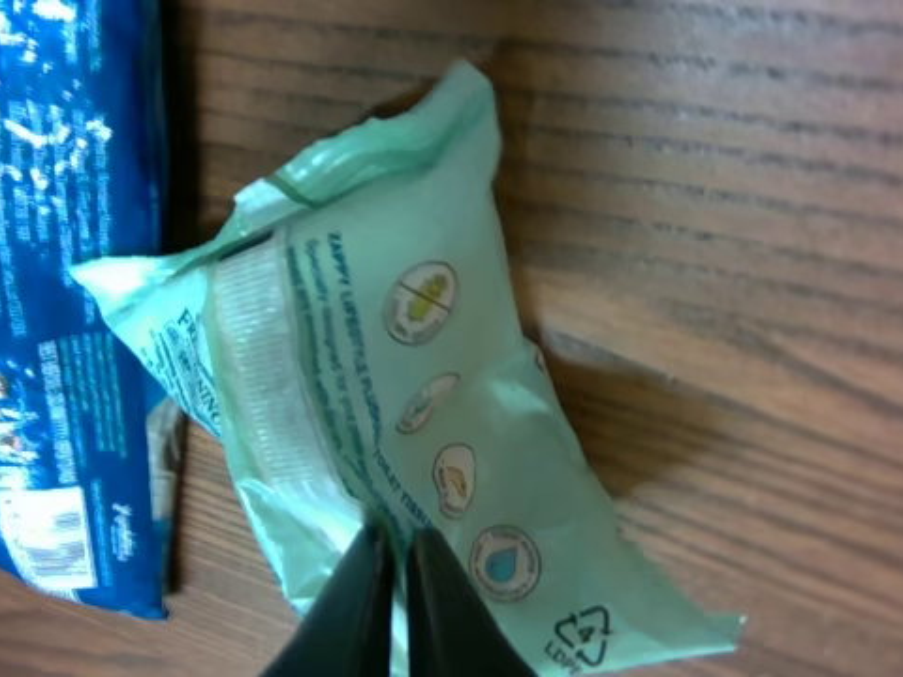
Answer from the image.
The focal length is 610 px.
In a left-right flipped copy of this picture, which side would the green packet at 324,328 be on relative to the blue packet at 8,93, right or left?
left

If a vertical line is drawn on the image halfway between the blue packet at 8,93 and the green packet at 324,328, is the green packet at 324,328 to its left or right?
right

